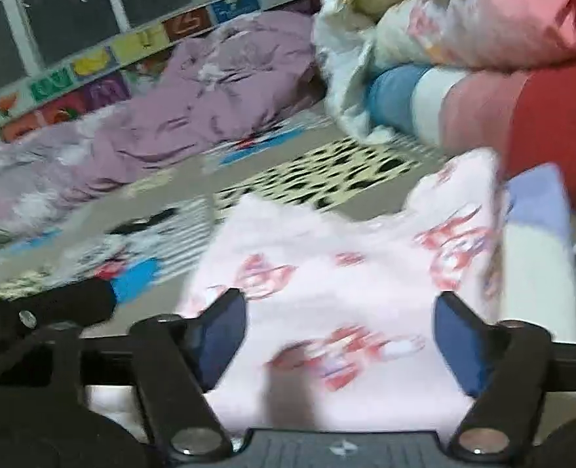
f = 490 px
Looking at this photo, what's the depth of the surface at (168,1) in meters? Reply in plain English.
1.44 metres, roughly.
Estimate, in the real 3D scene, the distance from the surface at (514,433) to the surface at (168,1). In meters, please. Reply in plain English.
I'd say 1.64 metres.
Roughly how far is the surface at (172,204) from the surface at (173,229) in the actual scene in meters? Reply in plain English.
Estimated: 0.10 metres.
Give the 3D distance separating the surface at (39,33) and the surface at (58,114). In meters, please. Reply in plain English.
My estimate is 0.33 metres.
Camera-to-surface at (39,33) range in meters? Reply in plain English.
About 1.42 metres.
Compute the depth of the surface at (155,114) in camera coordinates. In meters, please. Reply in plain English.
Somewhere near 1.21 metres.
